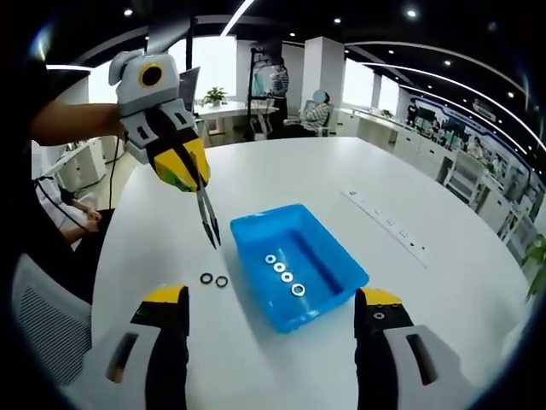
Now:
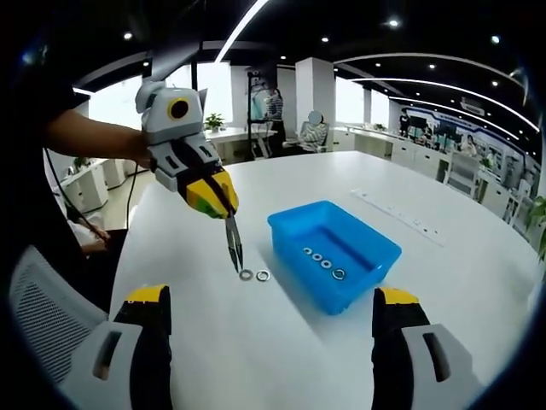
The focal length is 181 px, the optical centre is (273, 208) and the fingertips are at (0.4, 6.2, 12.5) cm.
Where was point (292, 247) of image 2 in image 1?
[252, 255]
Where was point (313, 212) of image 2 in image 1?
[284, 215]
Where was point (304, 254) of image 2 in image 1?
[265, 264]
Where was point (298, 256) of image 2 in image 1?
[256, 266]
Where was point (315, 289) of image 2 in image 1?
[266, 306]
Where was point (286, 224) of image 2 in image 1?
[251, 227]
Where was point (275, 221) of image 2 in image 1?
[236, 227]
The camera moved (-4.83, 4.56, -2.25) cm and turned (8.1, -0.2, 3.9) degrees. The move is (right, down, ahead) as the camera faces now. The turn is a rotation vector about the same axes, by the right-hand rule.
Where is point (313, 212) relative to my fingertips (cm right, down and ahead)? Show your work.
Match in image 1: (284, 215)
Lens distortion: small
Without the rotation = (284, 215) rotated by (-8.1, 0.2, -3.9) degrees = (286, 240)
Parallax in y = 240 - 212 = 28 px
Pixels from centre = 240 - 208 = 32 px
Depth = (focal length * move down - pixels from centre * move ahead) / parallax = (181 * 4.56 - 32 * (-2.25)) / 28 = (825.36 - (-72)) / 28 = 897.36 / 28 = 32.0 cm
Right of the camera: about 7.2 cm
Down from the camera: about 0.6 cm
From the fingertips = (right, down, depth) - fingertips = (7.2, 0.6, 32.0) - (0.4, 6.2, 12.5) = (6.8, -5.6, 19.5) cm
If I closed now, would that point be between the fingertips? no
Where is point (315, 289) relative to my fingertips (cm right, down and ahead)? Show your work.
Match in image 1: (266, 306)
Lens distortion: too large to triangulate
Depth: about 19.4 cm
Right of the camera: about 4.9 cm
Down from the camera: about 9.4 cm
From the fingertips = (right, down, depth) - fingertips = (4.9, 9.4, 19.4) - (0.4, 6.2, 12.5) = (4.5, 3.2, 6.9) cm
If I closed now, would that point be between the fingertips? no
